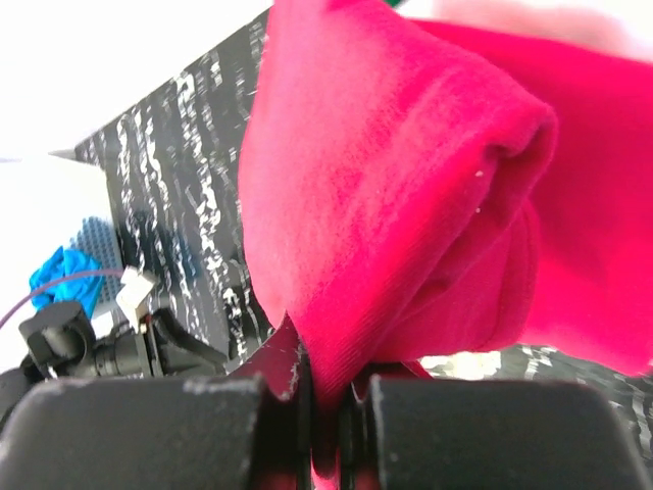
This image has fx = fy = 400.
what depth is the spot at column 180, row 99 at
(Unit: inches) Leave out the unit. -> 22.1
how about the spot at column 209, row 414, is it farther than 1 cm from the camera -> Yes.
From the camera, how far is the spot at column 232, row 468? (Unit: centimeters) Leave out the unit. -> 3.8
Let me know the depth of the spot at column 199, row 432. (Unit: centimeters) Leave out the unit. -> 3.4
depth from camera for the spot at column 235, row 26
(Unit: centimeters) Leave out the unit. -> 44.6
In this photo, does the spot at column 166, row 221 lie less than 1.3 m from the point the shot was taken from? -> Yes.
